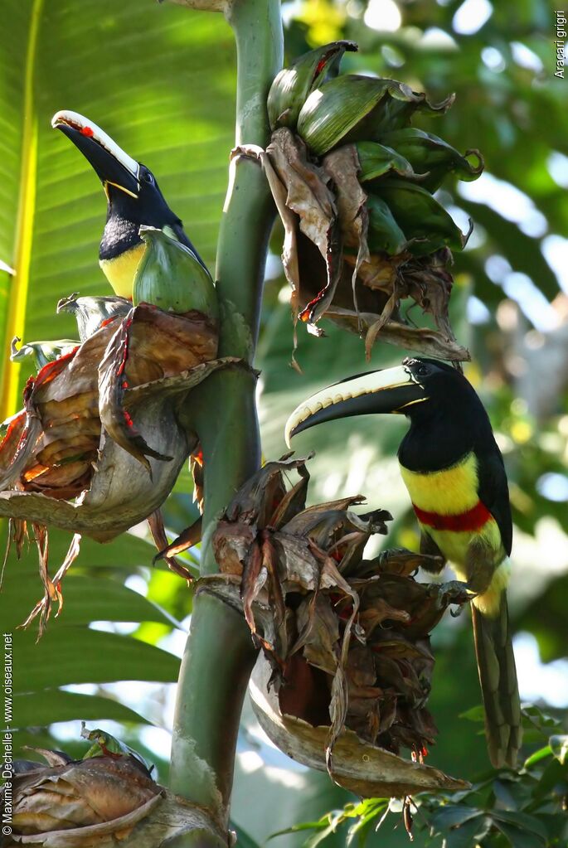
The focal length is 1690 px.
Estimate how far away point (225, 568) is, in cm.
121.2
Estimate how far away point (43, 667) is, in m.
1.674
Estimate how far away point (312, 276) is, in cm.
131.6
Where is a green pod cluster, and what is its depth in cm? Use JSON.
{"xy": [377, 147], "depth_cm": 128.4}
